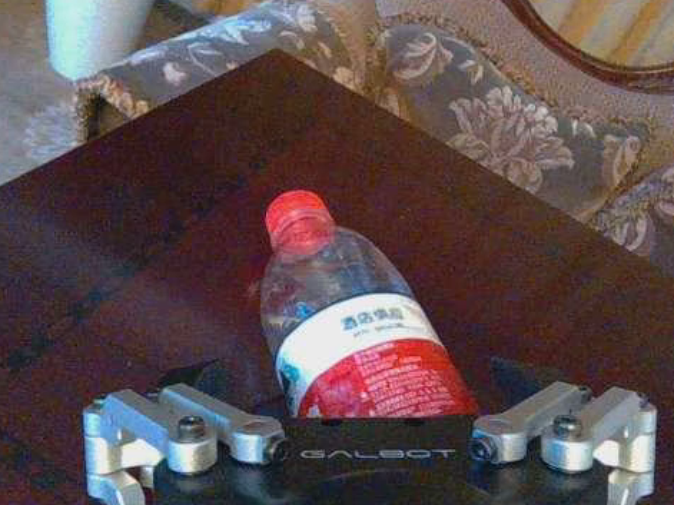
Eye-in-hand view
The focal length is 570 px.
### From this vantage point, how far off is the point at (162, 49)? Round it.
86 cm

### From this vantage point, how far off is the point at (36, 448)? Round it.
19 cm

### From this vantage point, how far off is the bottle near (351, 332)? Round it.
19 cm

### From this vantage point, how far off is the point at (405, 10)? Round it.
141 cm

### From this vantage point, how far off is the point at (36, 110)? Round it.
160 cm

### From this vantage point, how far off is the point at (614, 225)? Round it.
133 cm

